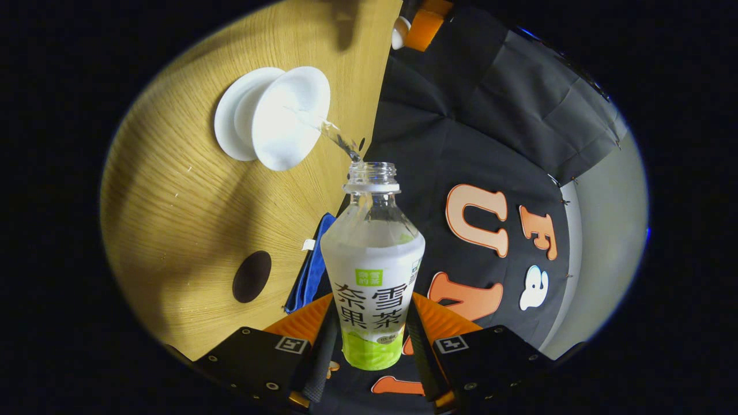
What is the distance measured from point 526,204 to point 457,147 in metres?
0.46

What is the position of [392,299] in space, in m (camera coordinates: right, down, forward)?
(0.012, 0.052, 0.087)

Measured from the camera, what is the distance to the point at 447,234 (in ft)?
1.80

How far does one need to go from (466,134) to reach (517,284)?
734 mm

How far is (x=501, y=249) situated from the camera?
1.764 feet

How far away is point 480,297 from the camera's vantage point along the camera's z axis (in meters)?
0.46

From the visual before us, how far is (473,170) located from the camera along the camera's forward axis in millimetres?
654

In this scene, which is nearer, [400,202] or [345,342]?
[345,342]

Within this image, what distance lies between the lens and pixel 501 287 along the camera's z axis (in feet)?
1.57

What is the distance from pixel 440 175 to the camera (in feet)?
2.08

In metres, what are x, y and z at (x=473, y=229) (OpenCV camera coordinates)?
(0.354, 0.066, 0.559)

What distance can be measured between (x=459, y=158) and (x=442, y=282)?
1.746 ft

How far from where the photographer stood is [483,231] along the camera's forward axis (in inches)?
22.03

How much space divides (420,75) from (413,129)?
0.32 m

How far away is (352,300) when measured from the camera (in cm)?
8.7

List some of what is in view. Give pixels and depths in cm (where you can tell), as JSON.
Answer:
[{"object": "lid", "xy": [399, 32]}, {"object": "water bottle", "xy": [372, 271]}, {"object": "towel", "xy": [311, 268], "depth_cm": 44.6}, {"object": "teacup", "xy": [285, 124]}, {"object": "table", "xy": [190, 213]}, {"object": "coaster", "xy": [251, 276]}]

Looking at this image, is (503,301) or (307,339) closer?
(307,339)
